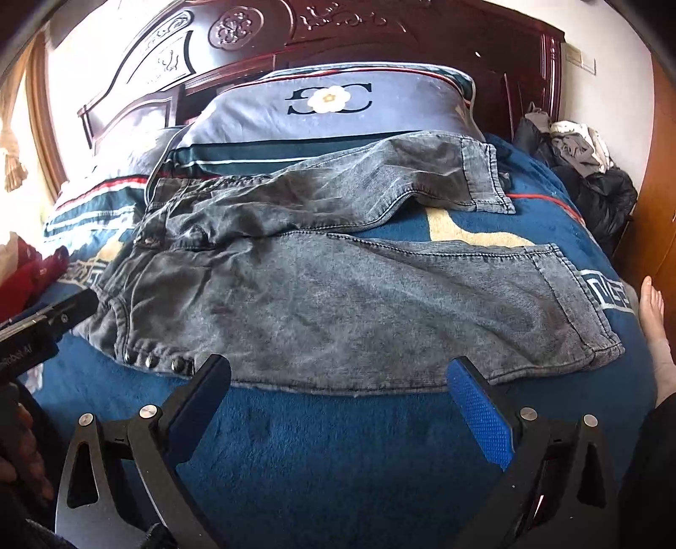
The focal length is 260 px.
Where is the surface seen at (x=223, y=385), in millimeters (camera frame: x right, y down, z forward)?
(-47, 44, 96)

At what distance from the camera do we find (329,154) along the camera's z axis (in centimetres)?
40.7

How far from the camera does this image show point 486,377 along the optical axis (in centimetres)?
15.2

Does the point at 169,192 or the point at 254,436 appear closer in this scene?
the point at 254,436

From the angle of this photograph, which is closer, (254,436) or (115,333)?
(254,436)

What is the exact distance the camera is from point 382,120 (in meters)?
0.393

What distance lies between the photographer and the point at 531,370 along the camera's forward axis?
0.143 metres

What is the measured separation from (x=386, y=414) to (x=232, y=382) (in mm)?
110

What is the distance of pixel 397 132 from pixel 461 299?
32.1 cm

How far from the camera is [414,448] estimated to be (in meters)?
0.134

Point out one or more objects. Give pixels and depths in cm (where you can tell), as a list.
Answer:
- snaps (150, 360): 17.3 cm
- hem (592, 320)

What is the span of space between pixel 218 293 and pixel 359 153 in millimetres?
312

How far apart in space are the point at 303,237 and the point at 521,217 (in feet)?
0.997

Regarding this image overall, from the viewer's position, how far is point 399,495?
11.2 centimetres

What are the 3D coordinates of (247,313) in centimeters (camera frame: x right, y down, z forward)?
(-7.9, 2.9, 22.4)

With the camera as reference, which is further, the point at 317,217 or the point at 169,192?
the point at 169,192

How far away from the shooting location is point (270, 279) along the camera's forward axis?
0.859 ft

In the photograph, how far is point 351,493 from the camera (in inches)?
4.59
